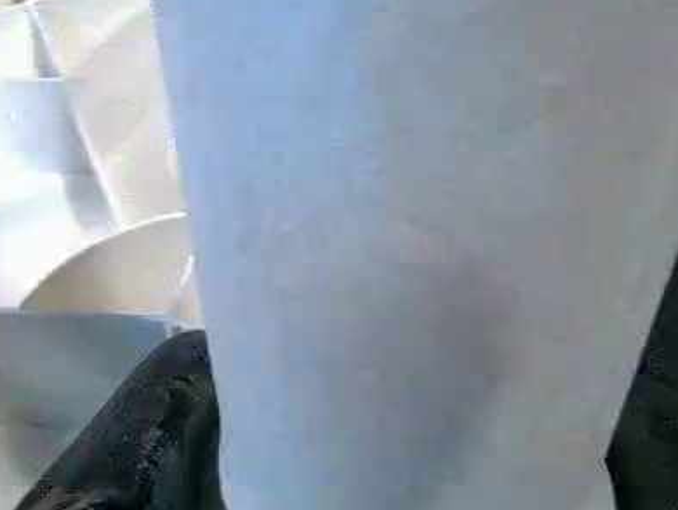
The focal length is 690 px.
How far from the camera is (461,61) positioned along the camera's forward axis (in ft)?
0.14

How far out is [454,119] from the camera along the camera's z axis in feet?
0.15

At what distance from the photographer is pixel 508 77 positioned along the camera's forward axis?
0.04 m

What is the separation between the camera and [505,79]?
1.72 inches

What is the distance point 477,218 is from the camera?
0.05 m

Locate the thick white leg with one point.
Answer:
[433,282]

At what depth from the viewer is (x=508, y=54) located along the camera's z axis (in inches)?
1.69

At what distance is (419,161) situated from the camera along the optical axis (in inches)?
1.83
